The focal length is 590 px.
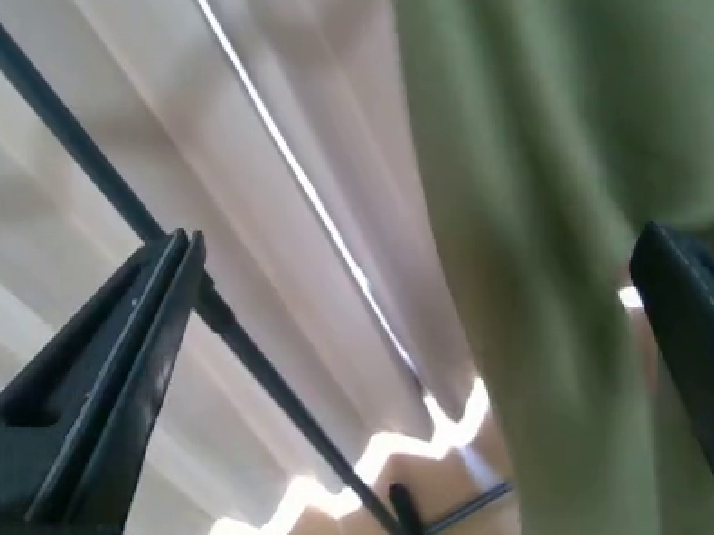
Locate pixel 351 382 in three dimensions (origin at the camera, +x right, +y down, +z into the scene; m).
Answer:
(-0.009, 0.210, 1.086)

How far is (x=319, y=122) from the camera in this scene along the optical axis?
2.458 ft

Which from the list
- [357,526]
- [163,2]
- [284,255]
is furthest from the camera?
[357,526]

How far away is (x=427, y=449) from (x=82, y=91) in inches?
35.60

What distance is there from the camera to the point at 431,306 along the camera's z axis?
101.7 cm

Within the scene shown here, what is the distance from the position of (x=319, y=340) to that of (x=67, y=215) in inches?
17.40

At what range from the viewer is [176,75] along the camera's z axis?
0.678 m

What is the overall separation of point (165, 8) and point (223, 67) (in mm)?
83

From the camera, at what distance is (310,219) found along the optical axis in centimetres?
82.9

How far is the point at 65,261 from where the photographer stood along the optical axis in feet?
2.475

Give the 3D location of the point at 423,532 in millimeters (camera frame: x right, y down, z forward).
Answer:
(125, 493, 1090)

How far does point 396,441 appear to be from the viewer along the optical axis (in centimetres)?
121.8

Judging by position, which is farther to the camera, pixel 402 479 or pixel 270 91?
pixel 402 479

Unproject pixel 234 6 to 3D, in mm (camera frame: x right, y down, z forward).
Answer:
(-132, -281, 637)

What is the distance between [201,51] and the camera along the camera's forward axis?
0.660 meters

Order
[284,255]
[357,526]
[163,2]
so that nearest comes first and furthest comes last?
[163,2], [284,255], [357,526]

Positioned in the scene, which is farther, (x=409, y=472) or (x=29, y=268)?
(x=409, y=472)

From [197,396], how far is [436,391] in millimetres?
448

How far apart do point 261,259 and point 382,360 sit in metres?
0.306

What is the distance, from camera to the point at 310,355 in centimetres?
101.3

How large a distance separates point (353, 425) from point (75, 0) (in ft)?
2.741

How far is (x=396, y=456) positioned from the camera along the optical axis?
47.94 inches
